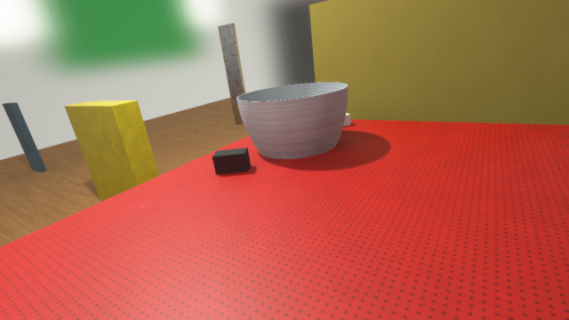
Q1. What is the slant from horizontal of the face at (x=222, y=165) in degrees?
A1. 90 degrees

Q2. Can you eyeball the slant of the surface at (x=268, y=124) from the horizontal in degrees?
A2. 81 degrees

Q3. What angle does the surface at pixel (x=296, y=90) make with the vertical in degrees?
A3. 3 degrees

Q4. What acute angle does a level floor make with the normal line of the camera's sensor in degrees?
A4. 20 degrees

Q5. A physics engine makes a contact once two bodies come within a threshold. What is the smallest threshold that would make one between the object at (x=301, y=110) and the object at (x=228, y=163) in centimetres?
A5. 3.5 cm

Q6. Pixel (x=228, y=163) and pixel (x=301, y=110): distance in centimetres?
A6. 18.2 cm

